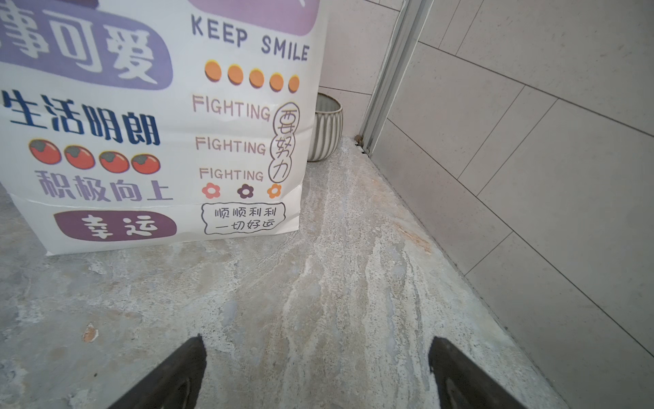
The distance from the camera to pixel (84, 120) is 0.125m.
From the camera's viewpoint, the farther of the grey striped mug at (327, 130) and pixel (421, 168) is pixel (421, 168).
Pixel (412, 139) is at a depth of 0.410m.
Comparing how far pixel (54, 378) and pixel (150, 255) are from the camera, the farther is pixel (150, 255).
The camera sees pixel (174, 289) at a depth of 0.185m.
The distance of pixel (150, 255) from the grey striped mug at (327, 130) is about 0.250m.
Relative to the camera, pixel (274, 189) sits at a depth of 0.195m.
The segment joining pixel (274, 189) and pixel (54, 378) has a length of 0.173m.
